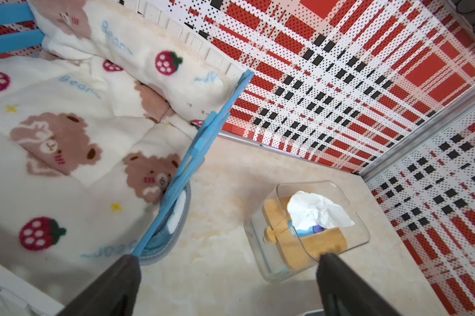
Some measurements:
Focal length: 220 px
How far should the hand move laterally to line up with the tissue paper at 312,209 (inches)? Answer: Maybe 6.0 inches to the right.
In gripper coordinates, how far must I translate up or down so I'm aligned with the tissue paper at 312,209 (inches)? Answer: Move the gripper 7.3 inches down.
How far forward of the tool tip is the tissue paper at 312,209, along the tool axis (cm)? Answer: 23.3 centimetres forward.
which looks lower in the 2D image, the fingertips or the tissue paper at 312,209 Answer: The fingertips are lower in the 2D image.
